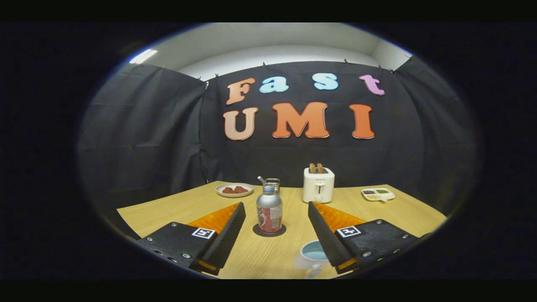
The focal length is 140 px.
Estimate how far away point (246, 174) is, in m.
1.13
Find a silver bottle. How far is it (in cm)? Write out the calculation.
Position in the image: (269, 212)
Endpoints: (256, 208), (282, 208)
Size in the image = 282 - 256 = 26 px
Physical size ≈ 6.8 cm
Depth = focal length * physical size / size in the image = 140 * 6.8 / 26 = 36.6 cm
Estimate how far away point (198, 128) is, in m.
1.24
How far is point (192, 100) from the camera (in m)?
1.12
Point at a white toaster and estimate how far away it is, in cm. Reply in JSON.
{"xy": [318, 184], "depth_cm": 51.7}
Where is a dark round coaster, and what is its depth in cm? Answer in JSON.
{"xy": [269, 234], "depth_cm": 35.6}
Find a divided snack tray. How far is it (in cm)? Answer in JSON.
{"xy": [378, 194], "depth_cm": 52.1}
